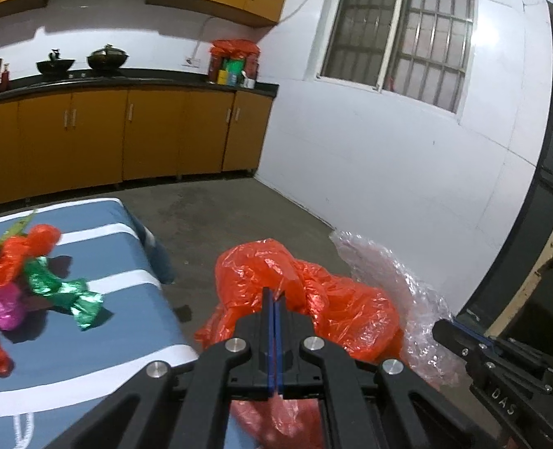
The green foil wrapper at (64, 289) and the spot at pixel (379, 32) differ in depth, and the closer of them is the green foil wrapper at (64, 289).
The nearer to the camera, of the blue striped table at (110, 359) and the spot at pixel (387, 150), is the blue striped table at (110, 359).
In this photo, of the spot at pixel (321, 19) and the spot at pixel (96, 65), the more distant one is the spot at pixel (321, 19).
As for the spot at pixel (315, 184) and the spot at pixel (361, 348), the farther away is the spot at pixel (315, 184).
